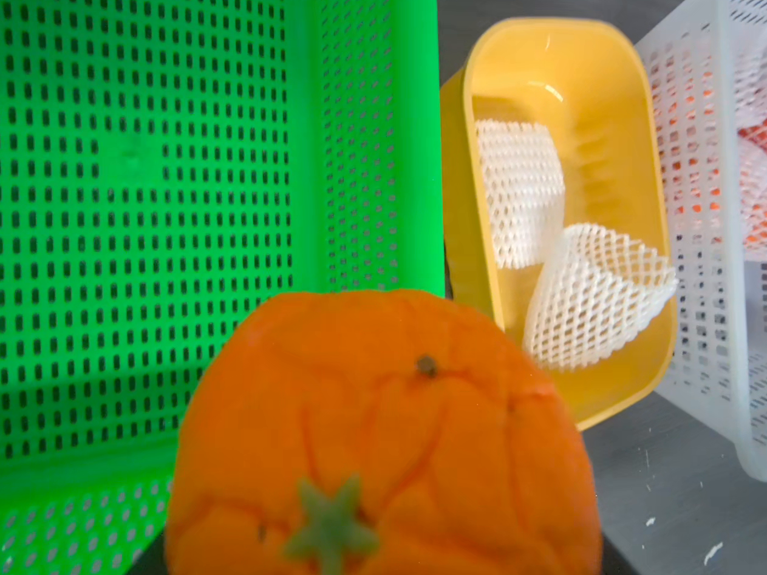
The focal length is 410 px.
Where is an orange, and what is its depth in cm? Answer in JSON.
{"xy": [382, 497], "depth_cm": 5.5}
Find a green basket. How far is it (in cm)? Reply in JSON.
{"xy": [107, 127], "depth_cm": 21.4}
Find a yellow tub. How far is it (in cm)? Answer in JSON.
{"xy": [556, 72], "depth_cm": 31.1}
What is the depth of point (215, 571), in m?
0.053
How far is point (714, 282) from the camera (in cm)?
27.9
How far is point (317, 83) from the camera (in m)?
0.248
